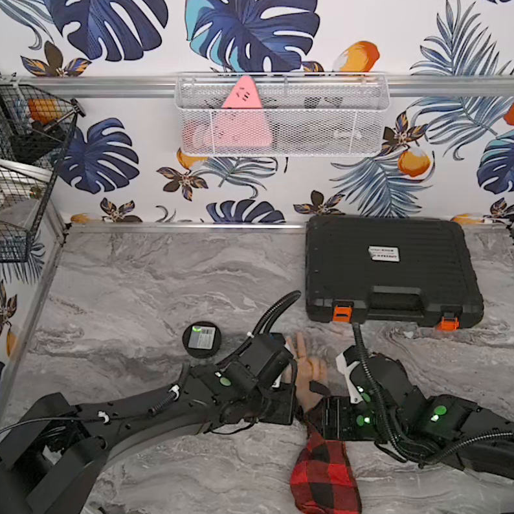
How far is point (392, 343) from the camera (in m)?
1.031
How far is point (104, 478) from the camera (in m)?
0.853
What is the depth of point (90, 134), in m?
1.067
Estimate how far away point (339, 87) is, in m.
0.932
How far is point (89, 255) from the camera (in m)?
1.190
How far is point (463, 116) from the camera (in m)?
1.030
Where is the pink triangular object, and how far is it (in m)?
(243, 114), 0.941 m
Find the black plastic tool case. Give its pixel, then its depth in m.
(408, 270), 1.065 m
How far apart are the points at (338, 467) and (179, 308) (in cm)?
48.6
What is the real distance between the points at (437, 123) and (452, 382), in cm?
55.1
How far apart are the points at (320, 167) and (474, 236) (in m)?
0.441
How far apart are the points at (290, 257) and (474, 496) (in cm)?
63.0
